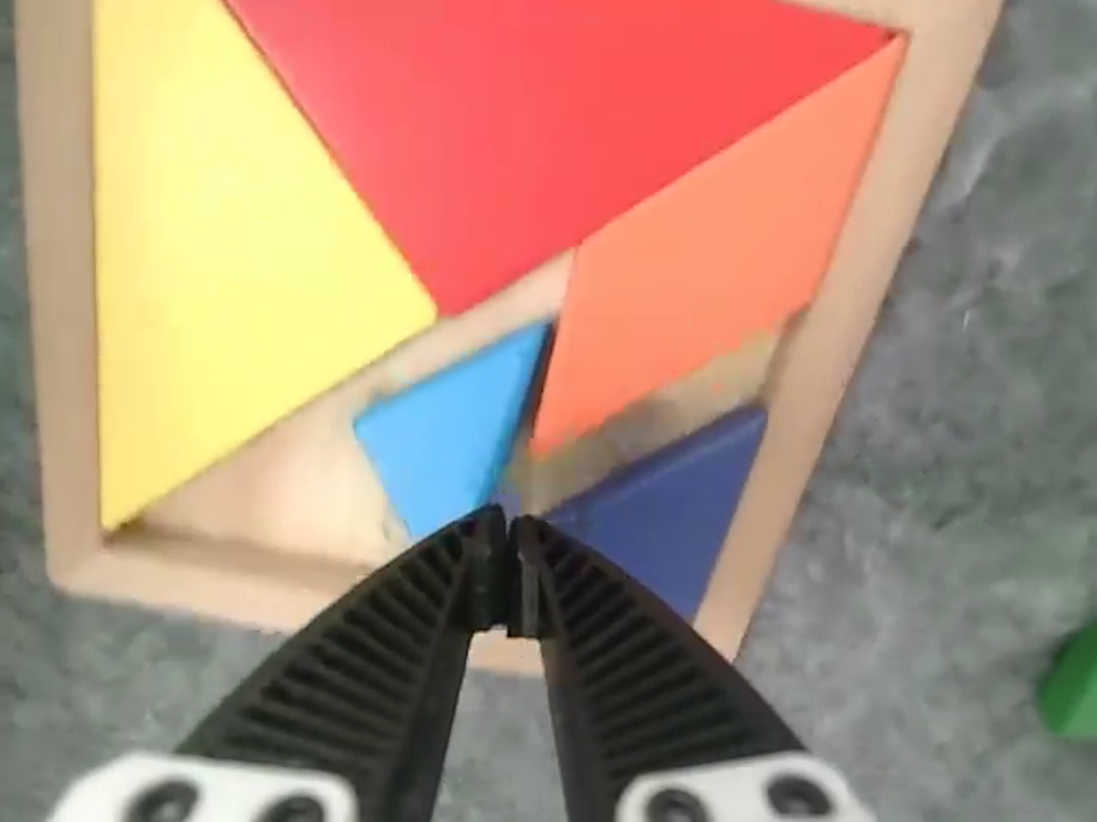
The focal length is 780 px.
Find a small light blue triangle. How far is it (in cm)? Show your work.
Pixel: (448, 430)
Endpoints: (448, 368), (502, 474)
Size in pixels = √((502 - 448)² + (474 - 368)²) = 119 px
True size ≈ 2.0 cm
Distance from the camera = focal length · true size / size in pixels = 780 · 2.0 / 119 = 13.1 cm
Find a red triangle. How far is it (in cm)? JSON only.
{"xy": [533, 120], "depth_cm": 11.1}
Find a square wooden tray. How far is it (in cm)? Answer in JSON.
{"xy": [820, 355], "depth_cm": 12.4}
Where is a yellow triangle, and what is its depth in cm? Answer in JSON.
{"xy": [225, 257], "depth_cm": 11.9}
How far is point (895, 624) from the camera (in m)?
0.15
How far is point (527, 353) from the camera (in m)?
0.12
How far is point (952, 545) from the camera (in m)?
0.14
